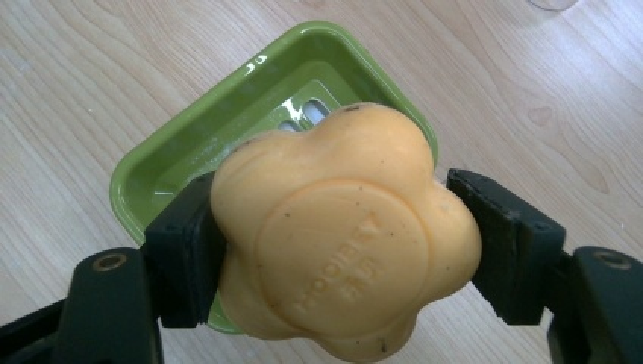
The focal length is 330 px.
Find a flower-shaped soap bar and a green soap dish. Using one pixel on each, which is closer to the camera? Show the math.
Flower-shaped soap bar: pixel (354, 235), depth ≈ 6.2 cm
Green soap dish: pixel (316, 72), depth ≈ 16.8 cm
Compare the depths: 6.2 < 16.8
Closer: flower-shaped soap bar
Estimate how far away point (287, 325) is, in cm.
7.0
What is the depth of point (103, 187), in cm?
17.1
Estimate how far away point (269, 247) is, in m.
0.064
